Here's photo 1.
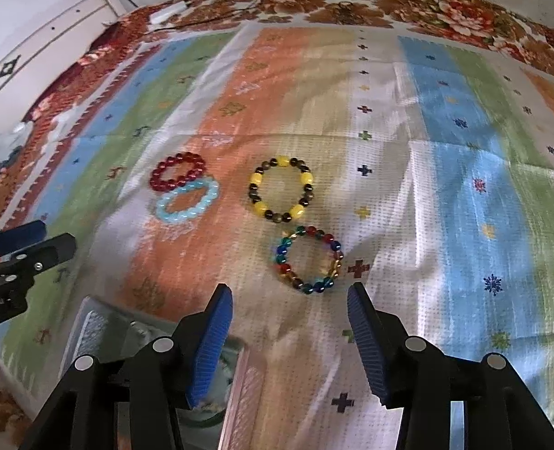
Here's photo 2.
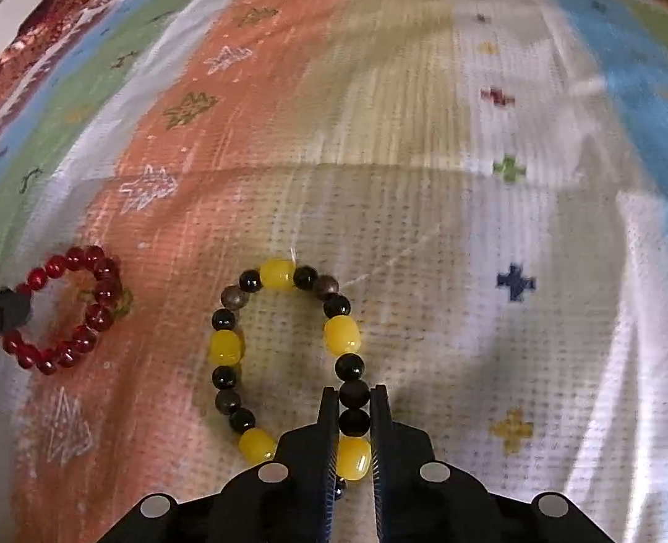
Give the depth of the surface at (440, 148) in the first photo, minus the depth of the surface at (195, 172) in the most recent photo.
10.0cm
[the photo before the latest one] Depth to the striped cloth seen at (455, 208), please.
About 25.1cm
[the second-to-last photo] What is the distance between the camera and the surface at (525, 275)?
About 20.0cm
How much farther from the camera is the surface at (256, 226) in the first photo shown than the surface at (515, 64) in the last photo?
7.9cm
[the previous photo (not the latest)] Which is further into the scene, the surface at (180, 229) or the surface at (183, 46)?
The surface at (183, 46)
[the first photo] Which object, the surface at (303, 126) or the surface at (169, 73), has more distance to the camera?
The surface at (169, 73)
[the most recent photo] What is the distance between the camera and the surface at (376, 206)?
About 16.1cm
